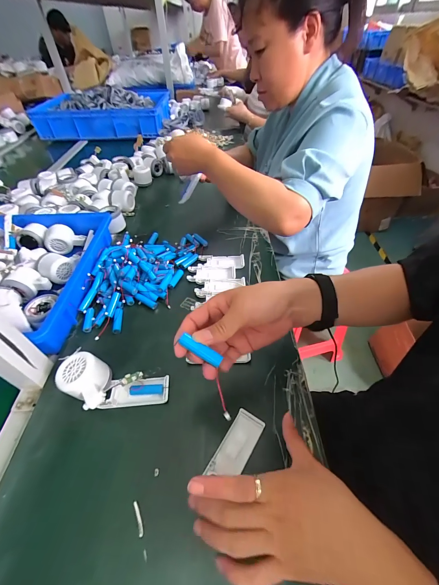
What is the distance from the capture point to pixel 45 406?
37.2cm

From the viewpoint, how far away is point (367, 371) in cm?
128.4

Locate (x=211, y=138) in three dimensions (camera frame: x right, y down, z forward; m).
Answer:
(-0.039, -0.734, 1.207)

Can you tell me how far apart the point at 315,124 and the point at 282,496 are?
1.956ft

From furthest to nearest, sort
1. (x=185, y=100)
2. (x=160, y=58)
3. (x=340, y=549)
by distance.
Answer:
1. (x=160, y=58)
2. (x=185, y=100)
3. (x=340, y=549)

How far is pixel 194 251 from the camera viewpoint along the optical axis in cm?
62.7

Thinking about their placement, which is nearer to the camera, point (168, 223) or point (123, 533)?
point (123, 533)

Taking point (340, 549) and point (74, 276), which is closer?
point (340, 549)

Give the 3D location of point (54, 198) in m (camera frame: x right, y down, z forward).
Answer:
(-0.489, -0.279, 0.751)

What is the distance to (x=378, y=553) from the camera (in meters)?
0.21

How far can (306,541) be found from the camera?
8.83 inches

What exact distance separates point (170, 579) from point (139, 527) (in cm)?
5.5

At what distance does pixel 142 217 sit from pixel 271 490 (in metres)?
0.73

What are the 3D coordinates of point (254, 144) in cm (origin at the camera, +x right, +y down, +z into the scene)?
(11.0, -46.6, 79.5)

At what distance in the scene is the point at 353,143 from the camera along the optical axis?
52.7cm

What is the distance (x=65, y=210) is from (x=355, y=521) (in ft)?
2.77

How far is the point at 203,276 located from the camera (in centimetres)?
55.6

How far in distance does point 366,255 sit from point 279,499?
2.05m

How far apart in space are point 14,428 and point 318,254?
72.6cm

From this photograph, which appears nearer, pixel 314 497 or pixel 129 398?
pixel 314 497

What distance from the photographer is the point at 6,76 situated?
6.024 ft

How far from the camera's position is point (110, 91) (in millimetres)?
1344

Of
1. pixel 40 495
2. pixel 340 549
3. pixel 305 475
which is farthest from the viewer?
pixel 40 495
